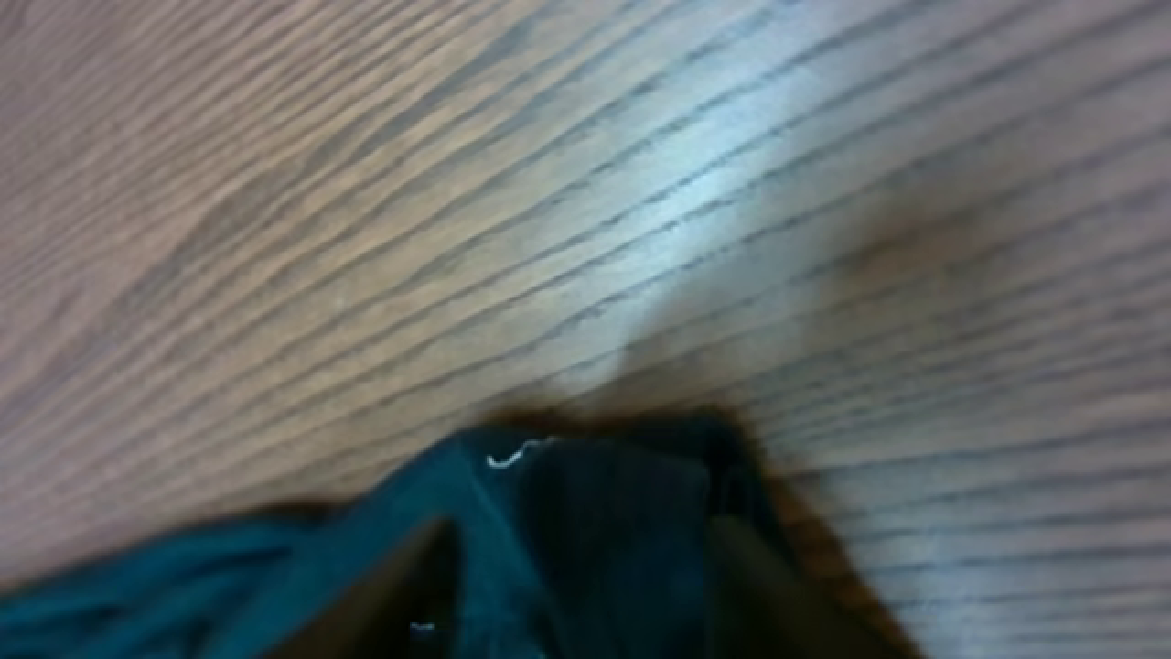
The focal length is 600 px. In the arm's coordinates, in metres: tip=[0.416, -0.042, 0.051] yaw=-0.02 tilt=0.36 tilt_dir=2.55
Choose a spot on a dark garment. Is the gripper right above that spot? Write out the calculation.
Dark garment: pixel (579, 513)
Spot straight below the gripper: (629, 454)
Error right in the picture ≈ -0.008 m
Error up in the picture ≈ -0.010 m
Picture right, in the arm's axes = (cos(yaw), sin(yaw)) = (cos(-0.02), sin(-0.02)) = (1.000, -0.020)
Picture up, in the arm's axes = (-sin(yaw), cos(yaw)) = (0.020, 1.000)
Move = error right * picture right + error up * picture up = -0.008 * (1.000, -0.020) + (-0.010) * (0.020, 1.000) = (-0.008, -0.010) m
Goal = tip + move = (0.416, -0.042) + (-0.008, -0.010) = (0.408, -0.052) m
Length of the move = sqrt((-0.008)^2 + (-0.010)^2) = 0.013 m
Lined up (within 0.02 m)? 0.013 < 0.02, so yes
